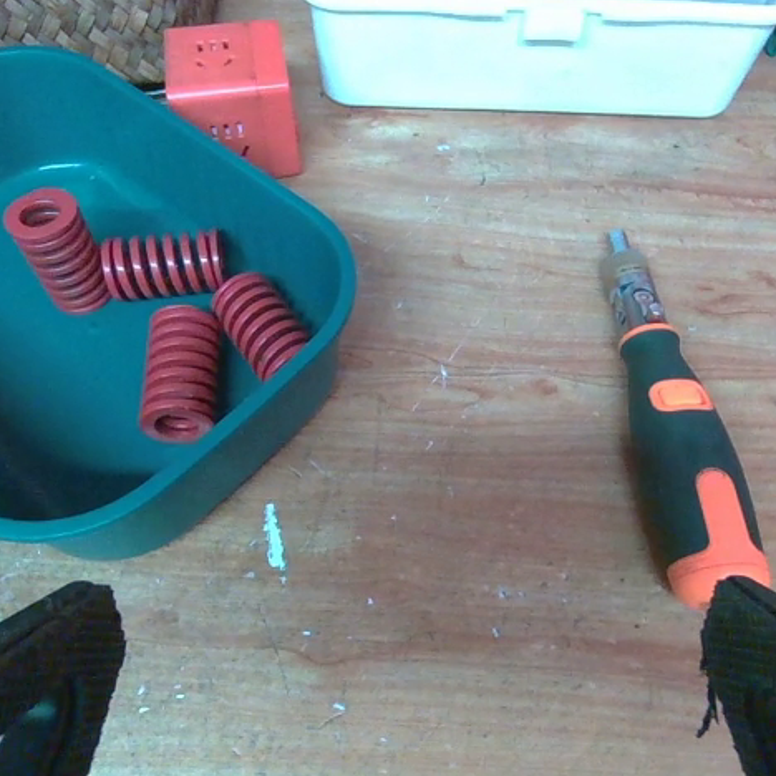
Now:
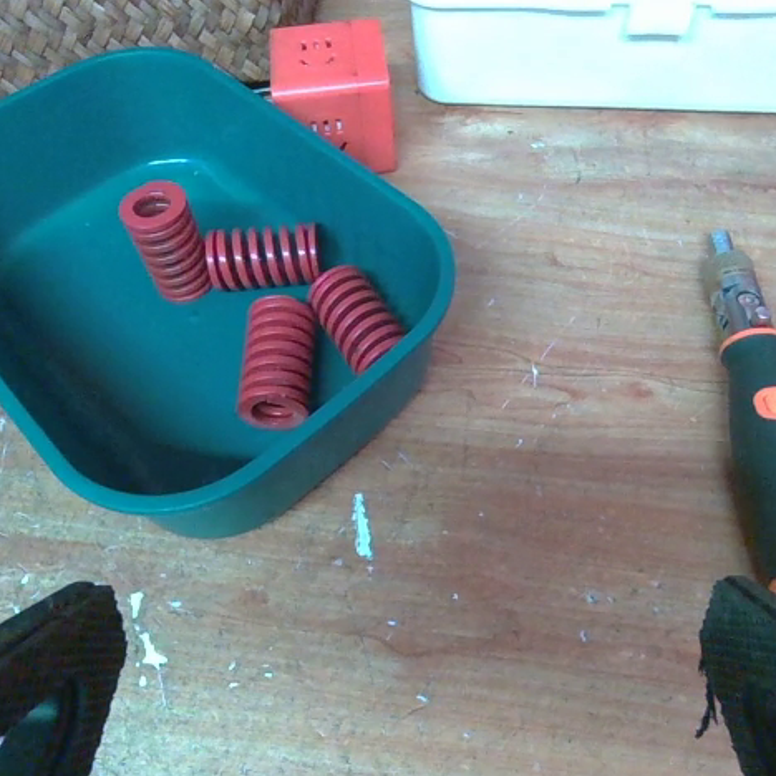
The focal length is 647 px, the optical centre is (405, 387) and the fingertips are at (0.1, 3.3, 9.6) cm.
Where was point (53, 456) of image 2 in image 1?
out of view
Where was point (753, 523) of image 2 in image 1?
[651, 511]
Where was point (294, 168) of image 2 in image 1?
[193, 173]
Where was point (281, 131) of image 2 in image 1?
[177, 136]
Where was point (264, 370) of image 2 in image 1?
[167, 382]
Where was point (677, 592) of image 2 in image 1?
[584, 583]
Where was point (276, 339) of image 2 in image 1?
[179, 349]
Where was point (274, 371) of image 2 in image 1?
[178, 383]
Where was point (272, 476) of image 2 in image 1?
[178, 490]
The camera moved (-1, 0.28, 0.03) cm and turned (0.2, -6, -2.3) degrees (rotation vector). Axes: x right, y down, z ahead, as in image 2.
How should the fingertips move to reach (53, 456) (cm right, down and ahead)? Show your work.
Same point in image 1: out of view, so can't triangulate
Depth ≈ 20.4 cm
Right of the camera = (x - centre x) * depth / focal length = (53 - 405) * 20.4 / 647 = -11.1 cm
Down from the camera = (y - centre y) * depth / focal length = (456 - 387) * 20.4 / 647 = 2.2 cm
Offset = (right, down, depth) - fingertips = (-11.1, 2.2, 20.4) - (0.1, 3.3, 9.6) = (-11.2, -1.1, 10.8) cm
Would the fingertips close on that exact spot? no
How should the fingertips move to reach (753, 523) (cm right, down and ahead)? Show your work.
Same point in image 1: (651, 511)
Lens distortion: small, but the shift is too small to rely on once the turn is undone
Depth ≈ 23.3 cm
Right of the camera ≈ 12.7 cm
Down from the camera ≈ 4.9 cm
Offset = (right, down, depth) - fingertips = (12.7, 4.9, 23.3) - (0.1, 3.3, 9.6) = (12.6, 1.6, 13.7) cm
Would the fingertips close on that exact spot? no
